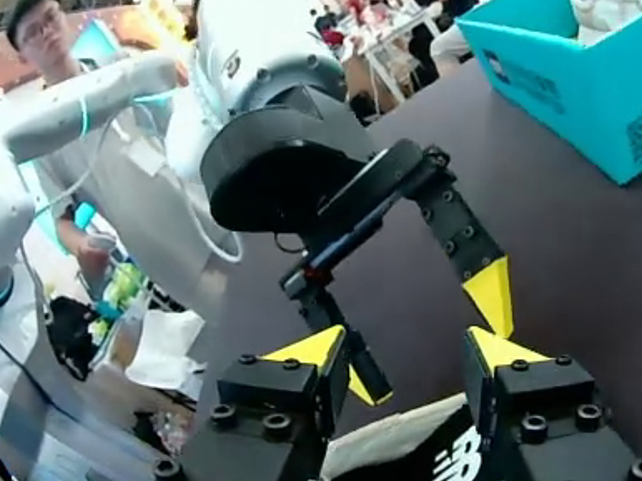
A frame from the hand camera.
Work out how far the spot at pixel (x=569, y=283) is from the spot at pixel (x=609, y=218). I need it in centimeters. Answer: Approximately 7.2 centimeters.
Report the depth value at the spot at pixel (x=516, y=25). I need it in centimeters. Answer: Approximately 43.4 centimeters.
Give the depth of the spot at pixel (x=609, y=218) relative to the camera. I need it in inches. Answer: Approximately 8.7 inches.
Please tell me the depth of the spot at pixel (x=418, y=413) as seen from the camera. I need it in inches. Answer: Approximately 6.5 inches.
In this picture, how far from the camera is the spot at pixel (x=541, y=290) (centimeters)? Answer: Approximately 24.1 centimeters.
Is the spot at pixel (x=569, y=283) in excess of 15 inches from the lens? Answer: No.
